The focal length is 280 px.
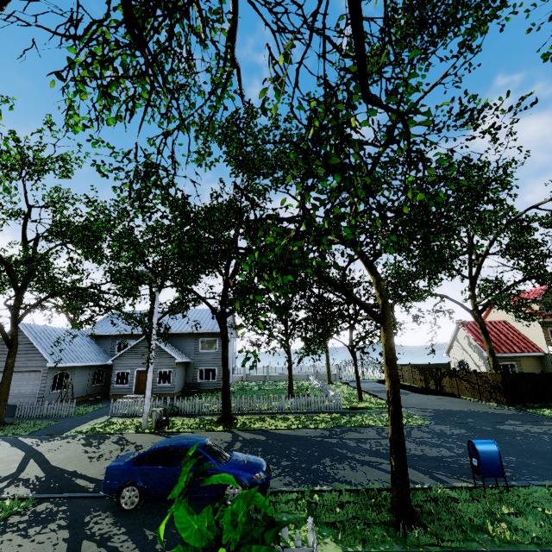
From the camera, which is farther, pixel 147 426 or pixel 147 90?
pixel 147 426

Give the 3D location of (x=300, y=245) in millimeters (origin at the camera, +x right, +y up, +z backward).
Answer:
(237, 295, -2656)

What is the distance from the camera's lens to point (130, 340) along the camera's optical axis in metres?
30.0

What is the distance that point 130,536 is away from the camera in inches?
239

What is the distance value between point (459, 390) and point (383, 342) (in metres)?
23.3

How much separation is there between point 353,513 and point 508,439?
33.8 feet

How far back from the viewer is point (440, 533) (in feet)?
19.1

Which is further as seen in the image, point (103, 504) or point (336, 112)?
point (103, 504)

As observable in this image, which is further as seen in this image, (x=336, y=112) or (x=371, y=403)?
(x=371, y=403)

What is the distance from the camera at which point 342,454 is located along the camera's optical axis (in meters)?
11.0

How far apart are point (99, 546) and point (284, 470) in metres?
5.65

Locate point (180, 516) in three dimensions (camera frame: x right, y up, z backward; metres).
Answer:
(-0.99, -2.49, -2.86)

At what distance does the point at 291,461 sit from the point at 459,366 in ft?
90.4

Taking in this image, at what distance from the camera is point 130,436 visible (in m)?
14.3

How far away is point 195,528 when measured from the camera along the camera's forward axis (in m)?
2.83

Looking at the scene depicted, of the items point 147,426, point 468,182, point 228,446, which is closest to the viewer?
point 468,182

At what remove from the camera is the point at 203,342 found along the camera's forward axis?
29.9m

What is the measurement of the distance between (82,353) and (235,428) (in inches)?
755

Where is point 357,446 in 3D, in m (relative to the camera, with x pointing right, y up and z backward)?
(3.51, -7.34, -11.90)

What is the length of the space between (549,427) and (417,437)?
7.45 m

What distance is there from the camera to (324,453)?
11172 mm

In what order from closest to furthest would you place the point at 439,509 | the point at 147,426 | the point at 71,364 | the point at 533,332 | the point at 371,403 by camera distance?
the point at 439,509, the point at 147,426, the point at 371,403, the point at 71,364, the point at 533,332

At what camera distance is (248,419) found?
668 inches
